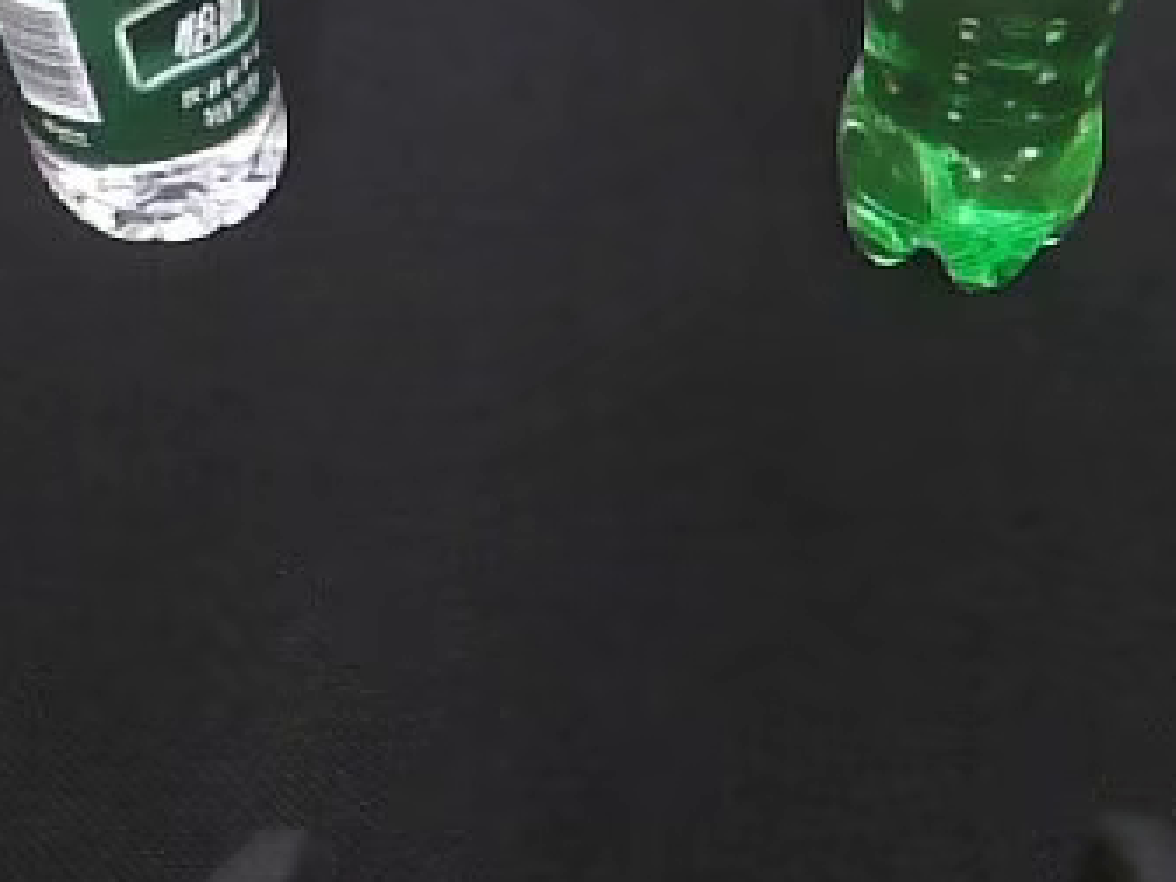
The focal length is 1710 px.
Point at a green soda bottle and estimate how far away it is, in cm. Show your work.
Pixel: (992, 33)
Opposite edges: (862, 15), (1106, 63)
Size in the image = √((1106 - 862)² + (63 - 15)²) = 249 px
True size ≈ 5.0 cm
Depth = focal length · true size / size in the image = 1710 · 5.0 / 249 = 34.3 cm
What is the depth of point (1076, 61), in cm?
34.1
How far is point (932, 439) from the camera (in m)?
0.355
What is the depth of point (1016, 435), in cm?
35.7
